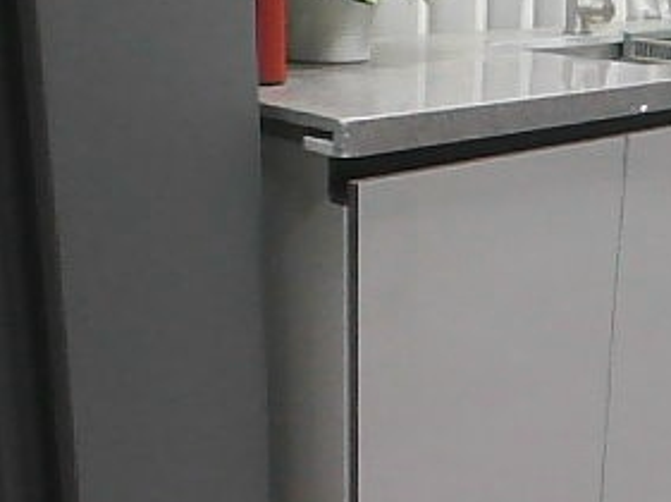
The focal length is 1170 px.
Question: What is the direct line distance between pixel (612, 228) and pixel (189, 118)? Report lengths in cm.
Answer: Close to 79.3 centimeters.

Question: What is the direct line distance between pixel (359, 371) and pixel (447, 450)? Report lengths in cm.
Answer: Close to 19.6 centimeters.

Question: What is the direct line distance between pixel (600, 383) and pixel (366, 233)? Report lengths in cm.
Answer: Close to 52.0 centimeters.

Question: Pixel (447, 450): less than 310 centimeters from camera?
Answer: Yes

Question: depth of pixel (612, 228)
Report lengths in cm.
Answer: I'd say 155.0 centimeters.

